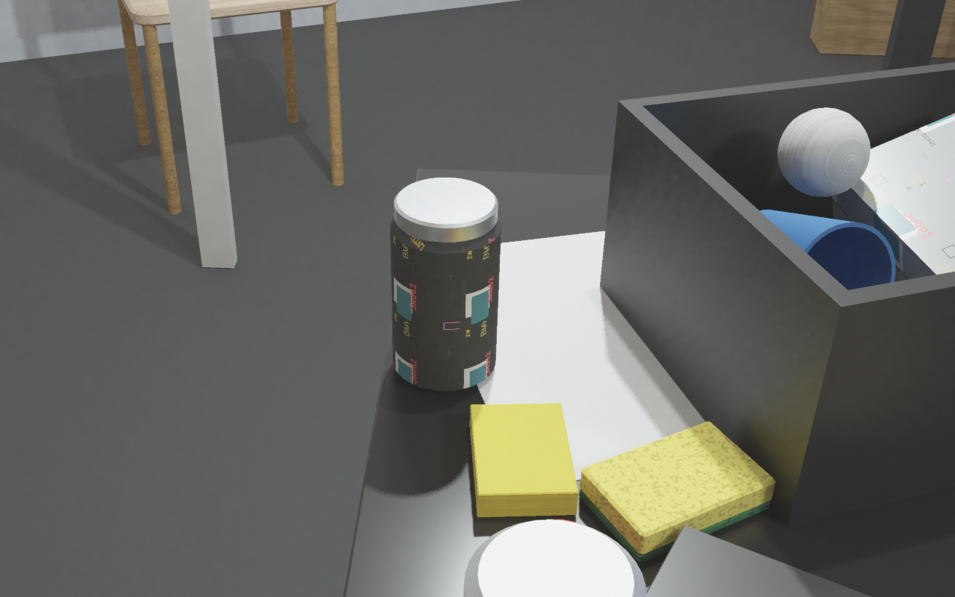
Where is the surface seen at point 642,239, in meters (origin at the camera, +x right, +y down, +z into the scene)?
(0.127, -0.045, 0.856)

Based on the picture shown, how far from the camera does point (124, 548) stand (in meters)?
1.63

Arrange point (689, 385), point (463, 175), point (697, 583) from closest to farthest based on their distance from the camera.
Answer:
point (697, 583), point (689, 385), point (463, 175)

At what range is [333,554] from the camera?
5.348 ft

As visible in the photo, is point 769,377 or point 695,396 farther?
point 695,396

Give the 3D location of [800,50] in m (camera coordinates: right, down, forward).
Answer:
(0.999, -0.768, 3.433)

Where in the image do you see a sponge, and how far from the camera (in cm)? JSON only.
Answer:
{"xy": [674, 489], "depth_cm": 70.5}

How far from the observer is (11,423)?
1.86 metres

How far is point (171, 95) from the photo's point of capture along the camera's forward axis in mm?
3021

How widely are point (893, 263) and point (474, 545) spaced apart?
339 millimetres

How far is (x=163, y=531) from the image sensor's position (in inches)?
65.33

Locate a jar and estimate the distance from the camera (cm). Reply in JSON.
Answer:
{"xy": [445, 283], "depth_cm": 76.3}

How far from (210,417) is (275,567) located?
373mm

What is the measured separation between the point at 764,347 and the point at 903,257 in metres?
0.17

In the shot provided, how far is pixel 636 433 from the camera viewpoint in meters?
0.79

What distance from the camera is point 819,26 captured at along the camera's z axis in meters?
3.42

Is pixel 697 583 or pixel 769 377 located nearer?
pixel 697 583

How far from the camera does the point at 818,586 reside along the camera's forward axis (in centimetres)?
64.3

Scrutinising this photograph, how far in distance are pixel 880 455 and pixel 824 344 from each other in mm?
112
